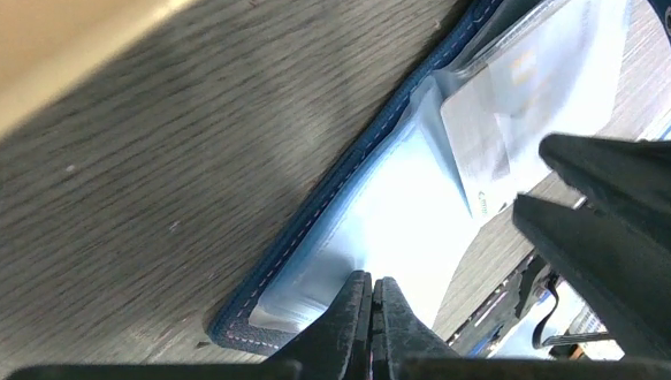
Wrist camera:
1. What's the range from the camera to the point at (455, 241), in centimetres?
Its depth is about 18.2 cm.
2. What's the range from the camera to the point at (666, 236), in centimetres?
Its depth is about 11.4 cm.
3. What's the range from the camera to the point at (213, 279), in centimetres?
Its depth is about 11.1 cm.
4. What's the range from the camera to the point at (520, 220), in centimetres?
Its depth is about 15.9 cm.
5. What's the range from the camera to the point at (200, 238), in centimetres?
Its depth is about 10.2 cm.
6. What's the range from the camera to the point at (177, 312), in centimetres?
Its depth is about 10.9 cm.
